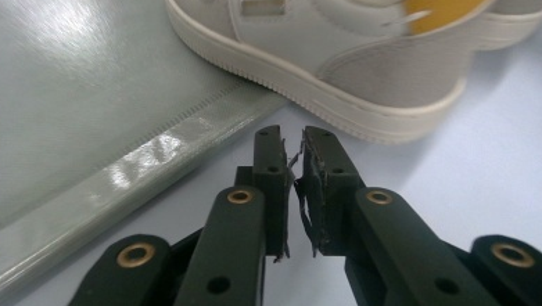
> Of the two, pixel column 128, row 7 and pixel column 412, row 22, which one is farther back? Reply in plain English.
Between pixel column 128, row 7 and pixel column 412, row 22, the object deeper in the scene is pixel column 128, row 7.
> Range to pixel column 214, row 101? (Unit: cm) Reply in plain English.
Pixel column 214, row 101 has a depth from the camera of 14.7cm.
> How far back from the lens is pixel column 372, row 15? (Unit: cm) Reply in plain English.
Relative to the camera, pixel column 372, row 15 sits at a depth of 9.2cm.
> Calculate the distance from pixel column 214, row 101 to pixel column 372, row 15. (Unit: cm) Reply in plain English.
Between pixel column 214, row 101 and pixel column 372, row 15, the distance is 8.2cm.
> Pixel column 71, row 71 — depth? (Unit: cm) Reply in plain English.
The camera sees pixel column 71, row 71 at a depth of 14.5cm.
